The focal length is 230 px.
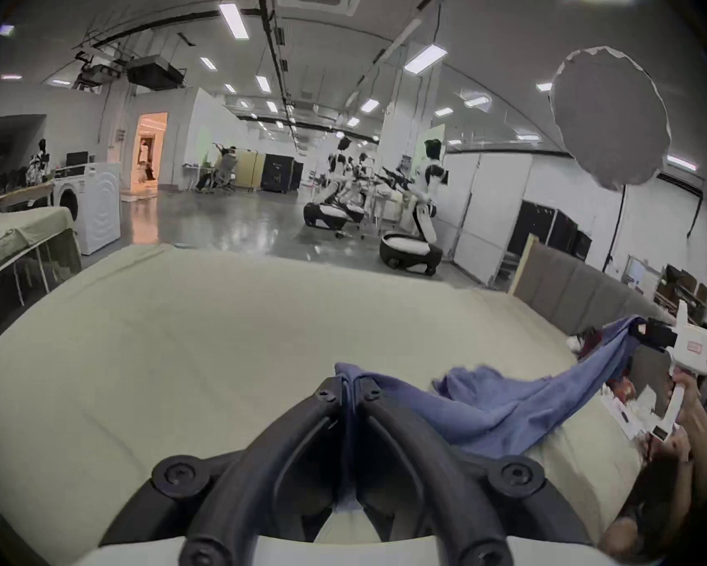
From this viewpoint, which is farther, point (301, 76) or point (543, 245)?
point (301, 76)

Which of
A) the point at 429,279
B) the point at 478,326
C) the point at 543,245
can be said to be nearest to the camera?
the point at 478,326

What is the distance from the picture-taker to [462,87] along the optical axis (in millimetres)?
5020

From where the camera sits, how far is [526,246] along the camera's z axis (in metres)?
1.12

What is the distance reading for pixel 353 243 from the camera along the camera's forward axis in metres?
3.31

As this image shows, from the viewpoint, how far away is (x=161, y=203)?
361.2cm

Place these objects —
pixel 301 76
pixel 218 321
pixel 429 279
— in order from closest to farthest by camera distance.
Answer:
pixel 218 321
pixel 429 279
pixel 301 76

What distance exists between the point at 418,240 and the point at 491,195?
4.123 feet

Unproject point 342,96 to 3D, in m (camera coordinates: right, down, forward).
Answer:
(-0.339, -6.503, 6.506)

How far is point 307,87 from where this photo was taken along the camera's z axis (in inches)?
245.03

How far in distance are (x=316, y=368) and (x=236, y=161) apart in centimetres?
624.0

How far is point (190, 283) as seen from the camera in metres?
0.57

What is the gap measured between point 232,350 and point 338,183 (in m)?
3.50

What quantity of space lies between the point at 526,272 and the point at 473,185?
244.7 centimetres

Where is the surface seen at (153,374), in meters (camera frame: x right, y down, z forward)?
(-0.339, 0.160, 0.283)

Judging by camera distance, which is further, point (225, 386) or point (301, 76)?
point (301, 76)

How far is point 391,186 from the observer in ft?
8.65

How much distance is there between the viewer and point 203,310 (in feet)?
1.60

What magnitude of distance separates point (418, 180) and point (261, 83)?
6122 mm

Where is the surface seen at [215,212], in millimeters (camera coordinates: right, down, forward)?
(-2463, -1254, 3590)

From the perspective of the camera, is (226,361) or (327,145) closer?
(226,361)

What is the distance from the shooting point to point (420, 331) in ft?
2.10

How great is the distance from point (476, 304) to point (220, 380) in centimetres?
96.6
